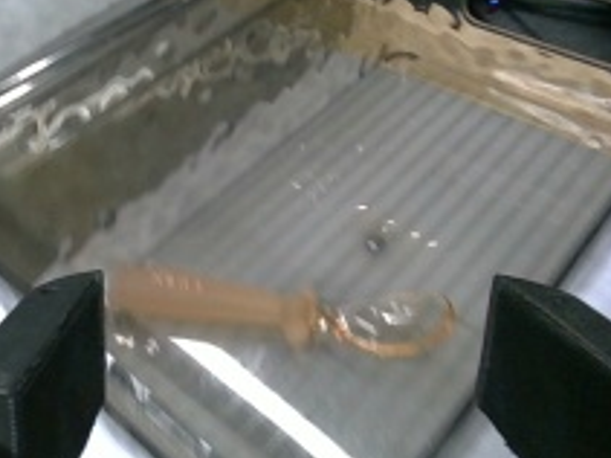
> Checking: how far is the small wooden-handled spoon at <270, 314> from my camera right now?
9.7 in.
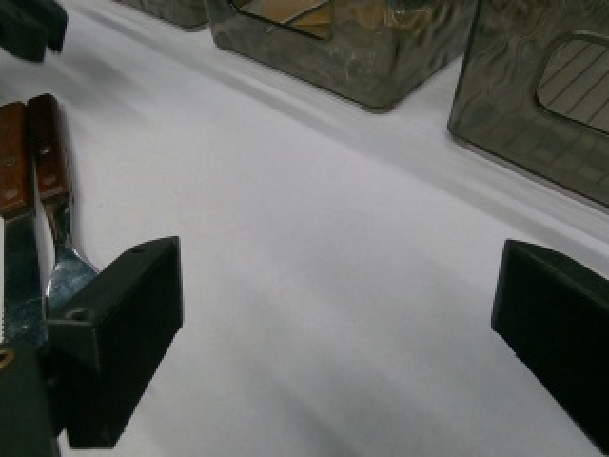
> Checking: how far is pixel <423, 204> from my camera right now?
7.1 in.
